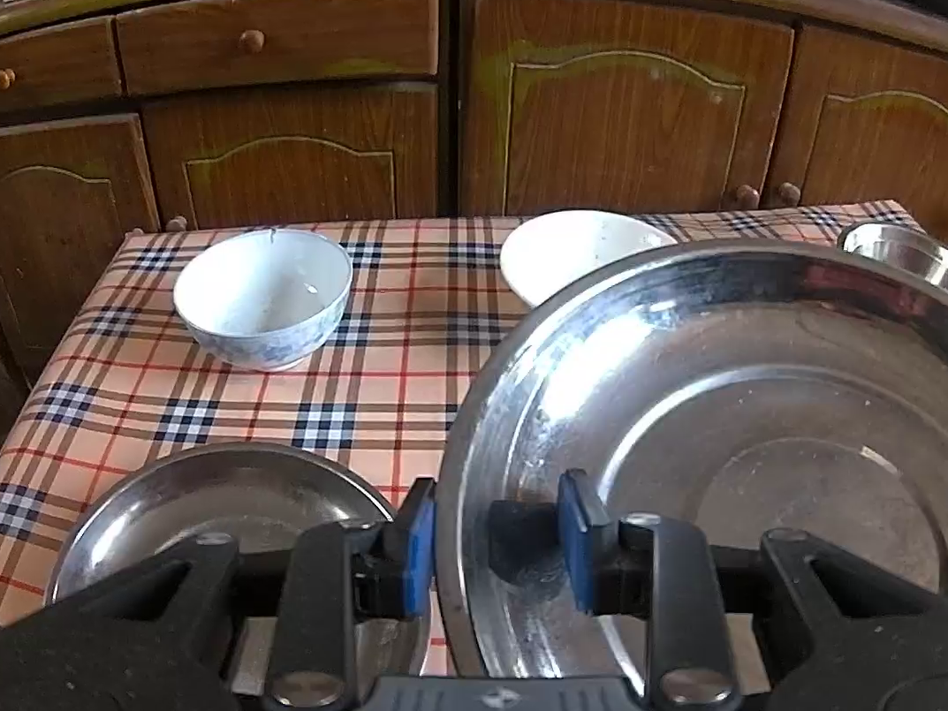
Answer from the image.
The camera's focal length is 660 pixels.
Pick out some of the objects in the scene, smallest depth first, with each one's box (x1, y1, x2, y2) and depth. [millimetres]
shallow metal bowl: [45, 442, 428, 694], 372 mm
white bowl: [173, 229, 353, 371], 495 mm
white bowl: [500, 210, 675, 307], 540 mm
wooden cabinet: [142, 83, 438, 229], 743 mm

